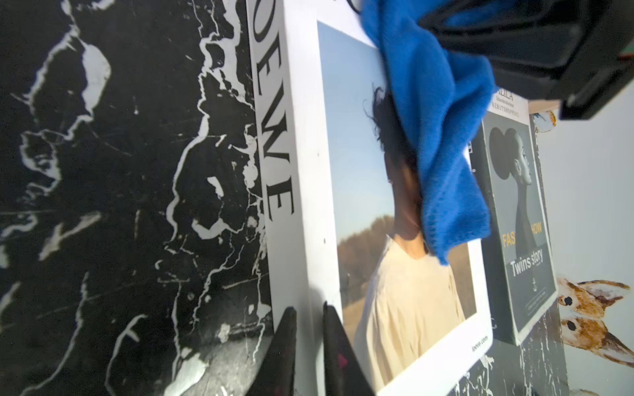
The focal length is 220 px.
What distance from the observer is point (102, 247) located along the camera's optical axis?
85 mm

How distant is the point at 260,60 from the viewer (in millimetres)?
118

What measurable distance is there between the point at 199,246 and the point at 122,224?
30mm

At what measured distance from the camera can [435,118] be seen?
0.129m

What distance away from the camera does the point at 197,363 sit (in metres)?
0.097

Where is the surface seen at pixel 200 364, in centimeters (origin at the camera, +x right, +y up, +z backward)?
(-4.9, -7.1, -9.8)

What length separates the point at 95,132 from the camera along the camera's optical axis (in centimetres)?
8.7

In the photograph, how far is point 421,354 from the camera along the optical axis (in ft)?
0.441

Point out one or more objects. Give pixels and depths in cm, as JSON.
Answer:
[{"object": "cloth", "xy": [435, 136], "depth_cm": 13.1}, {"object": "book", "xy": [405, 308], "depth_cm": 13.1}]

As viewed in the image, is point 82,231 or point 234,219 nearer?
point 82,231

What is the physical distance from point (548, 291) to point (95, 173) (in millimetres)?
439

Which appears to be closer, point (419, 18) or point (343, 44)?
point (343, 44)

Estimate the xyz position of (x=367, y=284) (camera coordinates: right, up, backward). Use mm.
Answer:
(30, -46, -120)

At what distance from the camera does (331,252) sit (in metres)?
0.107

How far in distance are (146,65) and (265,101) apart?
0.053 metres

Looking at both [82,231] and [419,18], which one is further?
[419,18]

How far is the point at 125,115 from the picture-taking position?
3.65 inches

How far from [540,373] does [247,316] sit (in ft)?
1.704
